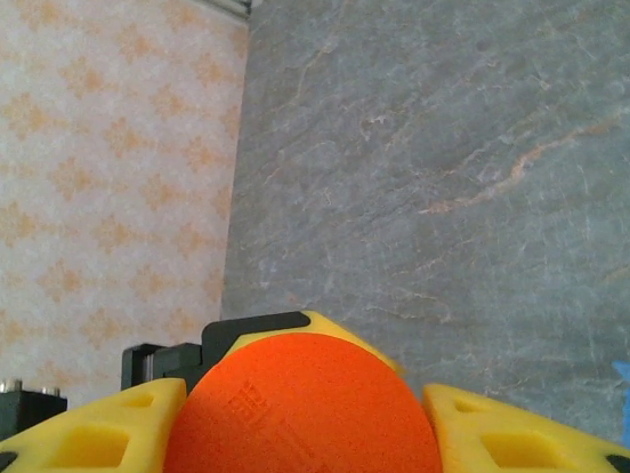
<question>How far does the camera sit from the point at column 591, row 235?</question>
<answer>0.318 metres</answer>
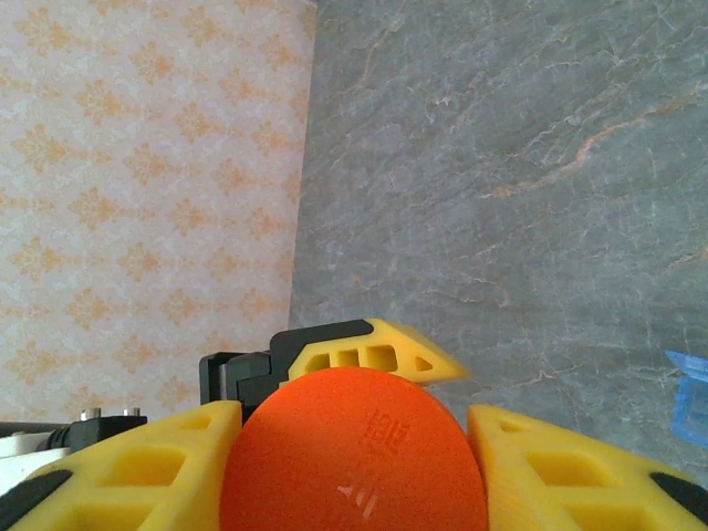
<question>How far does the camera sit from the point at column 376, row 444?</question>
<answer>0.077 metres</answer>
